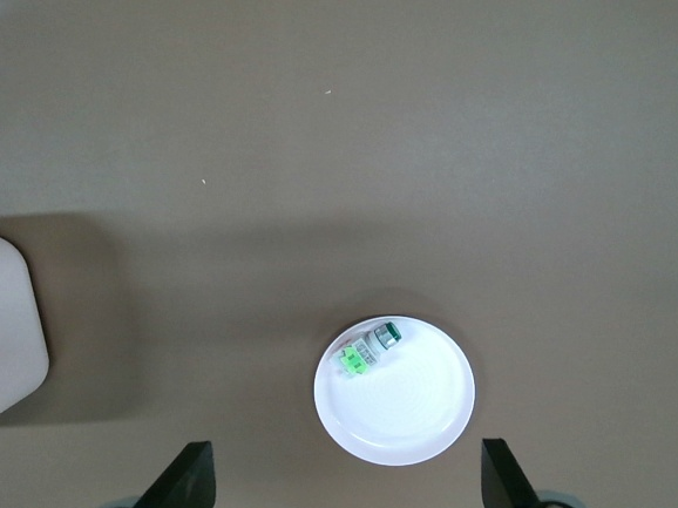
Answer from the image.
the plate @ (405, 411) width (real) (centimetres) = 18.7
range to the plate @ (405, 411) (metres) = 0.540
